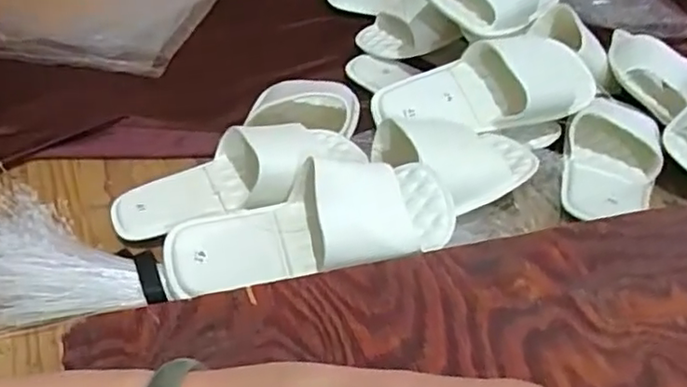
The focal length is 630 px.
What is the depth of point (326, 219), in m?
0.47
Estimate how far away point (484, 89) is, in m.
0.65
